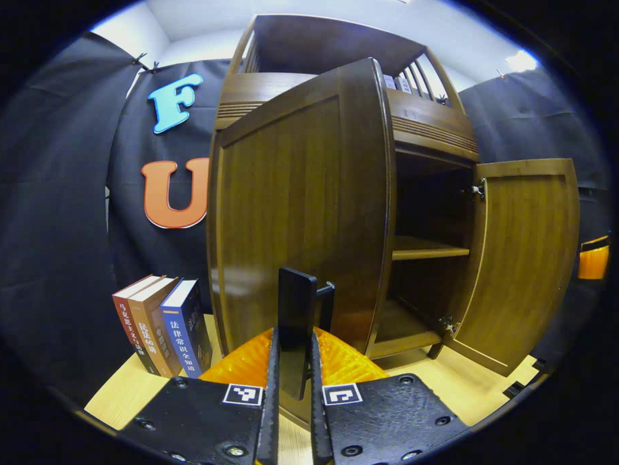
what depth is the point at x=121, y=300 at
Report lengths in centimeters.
26.7 cm.
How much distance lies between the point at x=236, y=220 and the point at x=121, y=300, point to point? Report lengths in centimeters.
30.0 cm.
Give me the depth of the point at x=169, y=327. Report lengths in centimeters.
29.3 cm.
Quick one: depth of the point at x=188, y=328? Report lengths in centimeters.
31.8 cm.
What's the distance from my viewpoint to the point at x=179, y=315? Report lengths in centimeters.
29.7 cm.
